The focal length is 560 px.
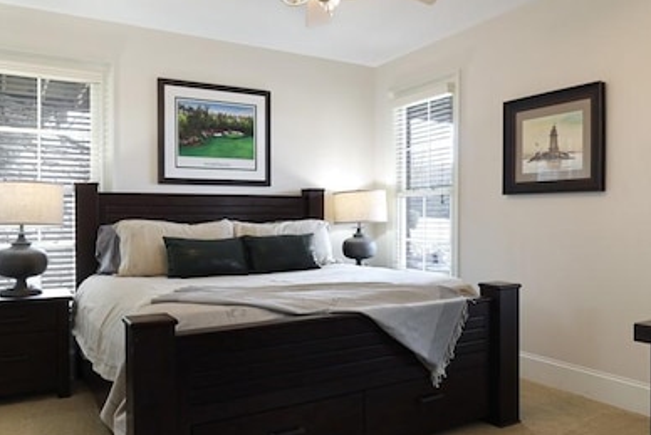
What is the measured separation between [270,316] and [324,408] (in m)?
0.46

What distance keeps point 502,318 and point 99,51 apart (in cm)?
335

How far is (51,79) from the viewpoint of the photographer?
400cm

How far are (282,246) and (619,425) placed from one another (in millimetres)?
2290

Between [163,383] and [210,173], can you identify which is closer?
[163,383]

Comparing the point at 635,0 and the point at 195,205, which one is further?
the point at 195,205

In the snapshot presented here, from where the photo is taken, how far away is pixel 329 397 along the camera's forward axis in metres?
2.39

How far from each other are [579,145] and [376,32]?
1.84 metres

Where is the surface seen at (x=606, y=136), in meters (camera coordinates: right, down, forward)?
(1.69, -0.48, 3.29)

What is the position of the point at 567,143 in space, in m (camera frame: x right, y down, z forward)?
(1.54, -0.47, 3.48)

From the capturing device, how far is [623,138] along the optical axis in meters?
3.19

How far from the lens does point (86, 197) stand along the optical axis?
397 centimetres

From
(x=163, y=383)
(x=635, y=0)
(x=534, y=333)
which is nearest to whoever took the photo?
(x=163, y=383)

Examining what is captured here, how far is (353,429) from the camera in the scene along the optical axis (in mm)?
2442

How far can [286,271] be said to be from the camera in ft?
12.5

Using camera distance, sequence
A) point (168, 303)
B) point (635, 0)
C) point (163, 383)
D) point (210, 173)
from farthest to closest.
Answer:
point (210, 173) → point (635, 0) → point (168, 303) → point (163, 383)

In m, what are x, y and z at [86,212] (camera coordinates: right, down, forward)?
(-1.68, -0.04, 3.96)

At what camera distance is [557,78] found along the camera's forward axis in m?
3.56

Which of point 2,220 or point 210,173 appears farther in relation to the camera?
point 210,173

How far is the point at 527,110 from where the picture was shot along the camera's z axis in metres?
3.74

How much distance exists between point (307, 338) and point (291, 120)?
2.89 m

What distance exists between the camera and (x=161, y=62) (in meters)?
4.33

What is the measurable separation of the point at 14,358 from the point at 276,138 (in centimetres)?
252
